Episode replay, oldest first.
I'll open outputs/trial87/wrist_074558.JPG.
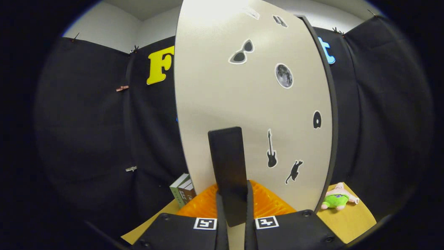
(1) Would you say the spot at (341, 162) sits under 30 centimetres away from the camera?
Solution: no
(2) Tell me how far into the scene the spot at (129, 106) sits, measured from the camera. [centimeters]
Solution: 83.7 centimetres
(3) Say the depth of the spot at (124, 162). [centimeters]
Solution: 75.6 centimetres
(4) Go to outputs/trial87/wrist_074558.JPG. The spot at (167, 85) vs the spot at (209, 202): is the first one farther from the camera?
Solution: yes
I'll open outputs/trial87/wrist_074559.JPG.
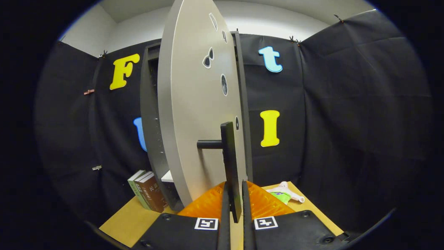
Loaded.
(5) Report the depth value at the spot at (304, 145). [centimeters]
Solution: 101.7 centimetres
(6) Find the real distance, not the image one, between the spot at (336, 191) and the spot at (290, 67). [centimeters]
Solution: 120.9 centimetres
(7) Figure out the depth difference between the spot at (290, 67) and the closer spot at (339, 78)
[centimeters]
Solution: 32.5 centimetres
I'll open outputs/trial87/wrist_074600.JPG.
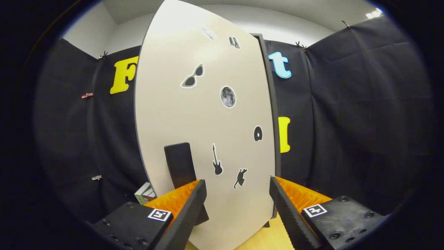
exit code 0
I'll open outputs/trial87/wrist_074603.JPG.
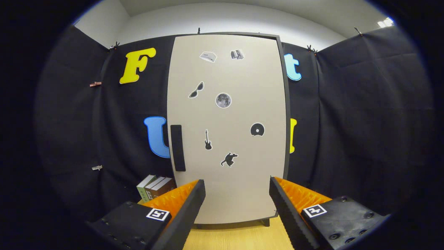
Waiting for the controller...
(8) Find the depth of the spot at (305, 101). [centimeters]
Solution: 93.3 centimetres
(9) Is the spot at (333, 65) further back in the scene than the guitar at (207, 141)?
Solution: yes
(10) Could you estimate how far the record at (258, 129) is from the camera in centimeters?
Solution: 34.1 centimetres
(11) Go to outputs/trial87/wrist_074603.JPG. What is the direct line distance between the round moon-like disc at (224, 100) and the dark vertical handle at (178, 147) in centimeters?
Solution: 16.8 centimetres
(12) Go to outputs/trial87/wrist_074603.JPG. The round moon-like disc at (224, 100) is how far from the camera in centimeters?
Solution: 32.5 centimetres
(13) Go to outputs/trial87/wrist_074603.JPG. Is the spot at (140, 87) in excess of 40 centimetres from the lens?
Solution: yes
